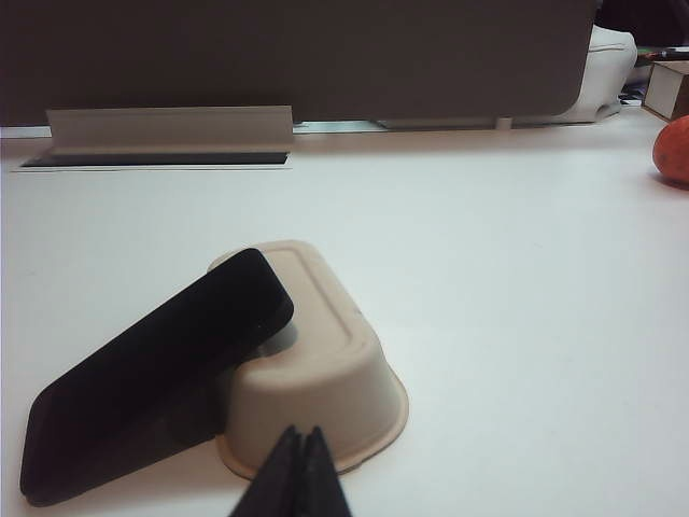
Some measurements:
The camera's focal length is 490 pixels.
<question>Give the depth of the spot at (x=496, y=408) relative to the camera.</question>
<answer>~0.292 meters.</answer>
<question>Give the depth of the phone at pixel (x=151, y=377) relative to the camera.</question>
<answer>~0.258 meters.</answer>
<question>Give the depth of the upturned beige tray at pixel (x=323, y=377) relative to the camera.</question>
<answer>~0.249 meters.</answer>
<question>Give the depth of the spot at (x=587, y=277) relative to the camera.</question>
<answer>~0.410 meters.</answer>
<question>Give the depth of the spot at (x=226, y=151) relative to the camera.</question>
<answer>~0.725 meters.</answer>
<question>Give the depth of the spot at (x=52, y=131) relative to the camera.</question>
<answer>~0.752 meters.</answer>
